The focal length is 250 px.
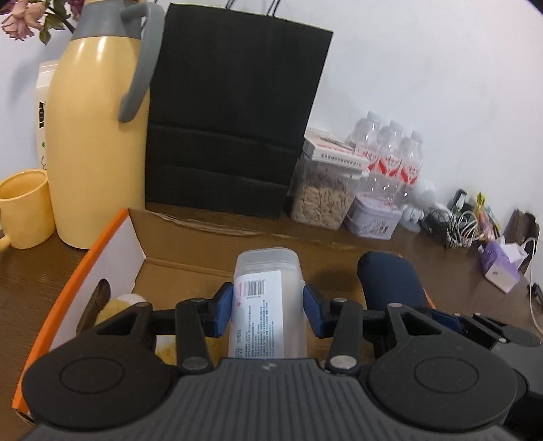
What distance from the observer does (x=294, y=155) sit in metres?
0.39

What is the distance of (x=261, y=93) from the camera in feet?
1.09

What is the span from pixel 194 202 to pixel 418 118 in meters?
0.53

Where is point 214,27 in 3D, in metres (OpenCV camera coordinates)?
(-0.080, -0.287, 0.276)

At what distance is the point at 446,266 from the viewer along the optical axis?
0.46 metres

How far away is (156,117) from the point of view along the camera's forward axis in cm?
33.2

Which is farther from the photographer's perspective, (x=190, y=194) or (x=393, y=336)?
(x=190, y=194)

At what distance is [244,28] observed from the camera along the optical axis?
0.28 metres

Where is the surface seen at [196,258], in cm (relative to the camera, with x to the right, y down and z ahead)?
(-8.3, 3.6, 27.7)

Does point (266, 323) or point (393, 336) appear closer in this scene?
point (393, 336)

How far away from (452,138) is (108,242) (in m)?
0.76

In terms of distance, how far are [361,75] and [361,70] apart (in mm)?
12

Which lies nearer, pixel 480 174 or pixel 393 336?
pixel 393 336

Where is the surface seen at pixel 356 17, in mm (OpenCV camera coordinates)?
(172, -418, 354)

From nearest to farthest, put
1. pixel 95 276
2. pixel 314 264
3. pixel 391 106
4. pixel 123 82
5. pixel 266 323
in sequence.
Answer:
pixel 266 323 → pixel 95 276 → pixel 123 82 → pixel 314 264 → pixel 391 106

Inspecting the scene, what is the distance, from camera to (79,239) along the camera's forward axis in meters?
0.25

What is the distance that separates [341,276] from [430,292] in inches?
7.93

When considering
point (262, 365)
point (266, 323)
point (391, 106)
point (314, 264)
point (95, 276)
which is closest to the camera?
point (262, 365)

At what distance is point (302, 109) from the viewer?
346 mm

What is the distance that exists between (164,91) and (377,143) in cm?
41.7

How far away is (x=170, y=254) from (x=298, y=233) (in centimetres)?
22.2

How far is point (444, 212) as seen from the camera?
21.73 inches

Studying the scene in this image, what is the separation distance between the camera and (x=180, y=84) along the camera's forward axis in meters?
0.31
